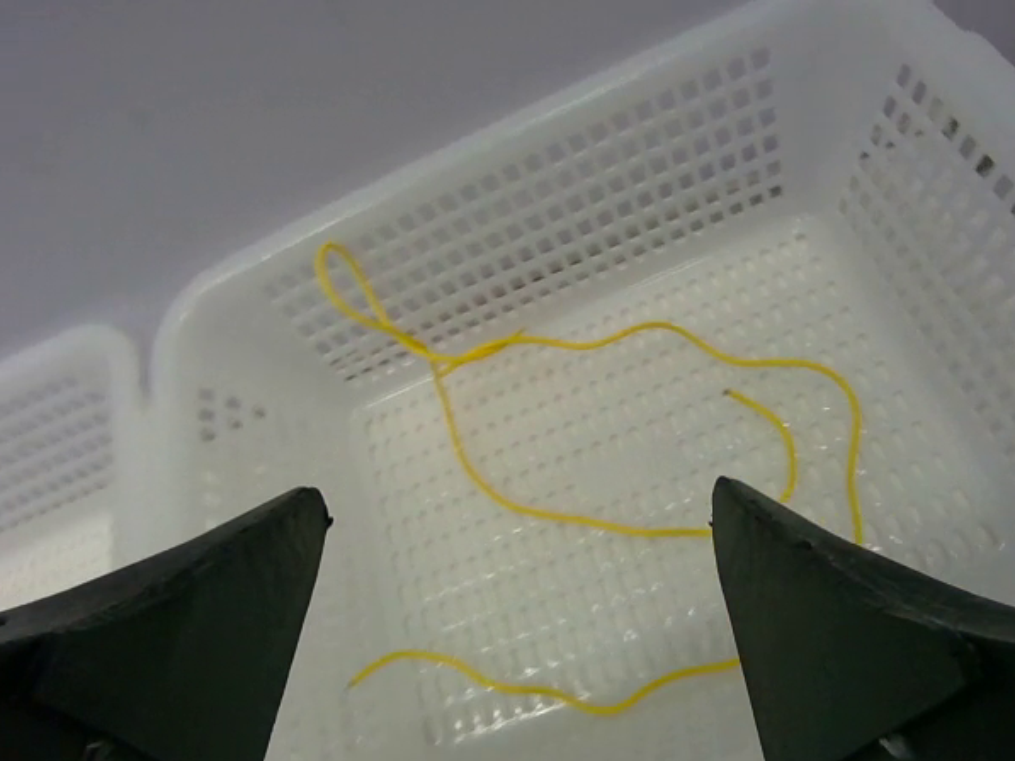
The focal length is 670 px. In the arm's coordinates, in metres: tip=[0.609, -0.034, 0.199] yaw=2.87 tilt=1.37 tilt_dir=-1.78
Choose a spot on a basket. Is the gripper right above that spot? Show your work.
Basket: at (828, 182)
Spot straight below the gripper: (645, 625)
Error right in the picture ≈ 0.110 m
Error up in the picture ≈ 0.190 m
Picture right, in the arm's axes = (cos(yaw), sin(yaw)) = (cos(2.87), sin(2.87)) = (-0.963, 0.268)
Picture up, in the arm's axes = (-sin(yaw), cos(yaw)) = (-0.268, -0.963)
Move = error right × picture right + error up × picture up = 0.110 × (-0.963, 0.268) + 0.190 × (-0.268, -0.963) = (-0.157, -0.153) m
Target = tip + move = (0.609, -0.034) + (-0.157, -0.153) = (0.452, -0.187) m
Distance to move = √((-0.157)² + (-0.153)²) = 0.219 m
Lined up (within 0.02 m)? 0.219 ≥ 0.02, so no
